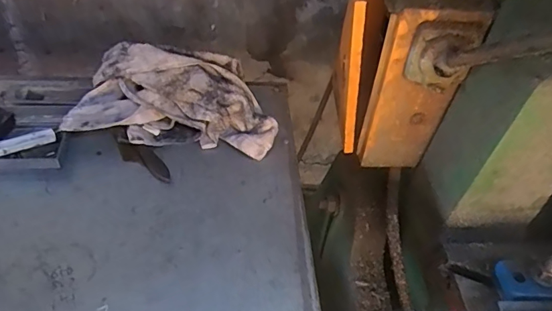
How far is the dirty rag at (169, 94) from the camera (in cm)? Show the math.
Edges: (74, 106), (277, 133)
True span ≈ 29.8 cm
Span in the image = √((277 - 74)² + (133 - 106)²) = 205 px
Focal length ≈ 450 px
Depth = focal length · true span / span in the image = 450 · 29.8 / 205 = 65.4 cm
